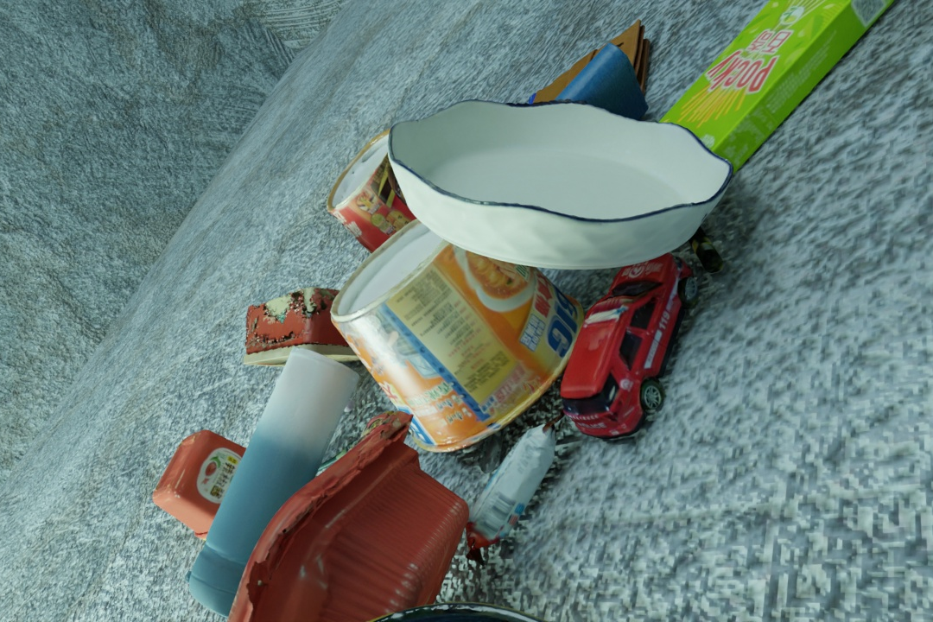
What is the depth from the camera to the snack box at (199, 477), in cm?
78.8
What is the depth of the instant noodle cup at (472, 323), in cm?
54.0
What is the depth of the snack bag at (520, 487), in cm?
46.5
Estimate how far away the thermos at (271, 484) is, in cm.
66.1
